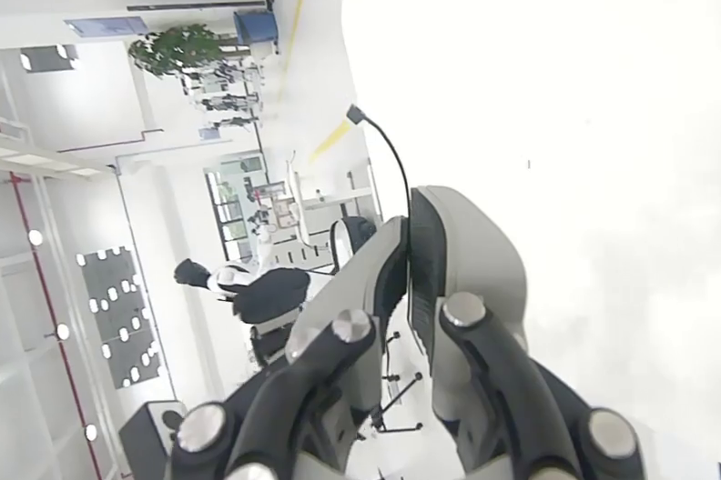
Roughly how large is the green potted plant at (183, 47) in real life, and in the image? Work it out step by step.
Real size ≈ 115.3 cm
Edge pixels: (133, 61), (220, 38)
Size in pixels = √((220 − 133)² + (61 − 38)²) = 90 px
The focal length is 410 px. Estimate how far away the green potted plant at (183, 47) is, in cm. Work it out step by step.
Depth = focal length × real size ÷ size in pixels = 410 × 115.3 ÷ 90 = 525.3 cm
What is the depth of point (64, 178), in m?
6.38
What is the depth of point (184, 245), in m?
6.67
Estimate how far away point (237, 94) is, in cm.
642.3
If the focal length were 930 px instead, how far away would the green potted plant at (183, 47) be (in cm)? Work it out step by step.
Depth = focal length × real size ÷ size in pixels = 930 × 115.3 ÷ 90 = 1191.4 cm
